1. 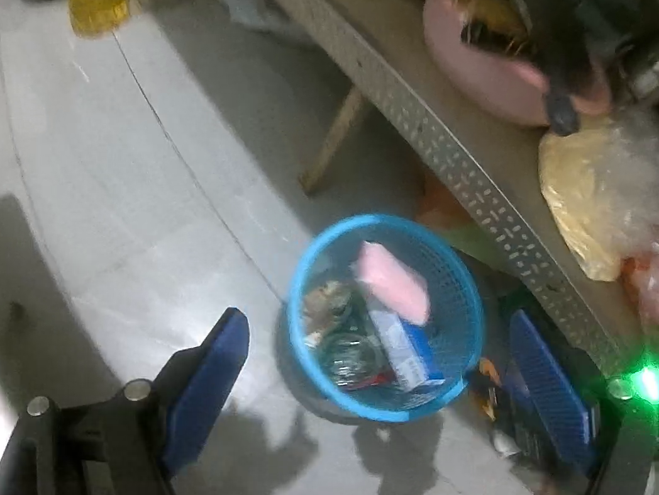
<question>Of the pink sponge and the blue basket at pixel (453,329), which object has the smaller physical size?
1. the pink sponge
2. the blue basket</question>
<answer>1</answer>
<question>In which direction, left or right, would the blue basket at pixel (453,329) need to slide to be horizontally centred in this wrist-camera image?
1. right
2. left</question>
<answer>2</answer>
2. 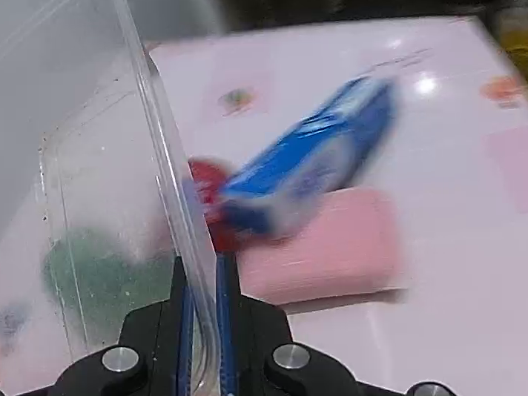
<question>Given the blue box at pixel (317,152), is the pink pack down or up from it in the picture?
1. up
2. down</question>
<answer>2</answer>
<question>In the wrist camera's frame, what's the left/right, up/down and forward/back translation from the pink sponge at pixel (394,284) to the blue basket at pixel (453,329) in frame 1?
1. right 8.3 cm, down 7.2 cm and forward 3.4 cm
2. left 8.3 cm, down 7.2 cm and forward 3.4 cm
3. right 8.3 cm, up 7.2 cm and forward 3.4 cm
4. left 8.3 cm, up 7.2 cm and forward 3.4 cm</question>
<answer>1</answer>
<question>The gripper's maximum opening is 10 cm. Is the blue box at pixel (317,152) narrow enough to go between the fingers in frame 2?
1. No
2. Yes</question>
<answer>2</answer>
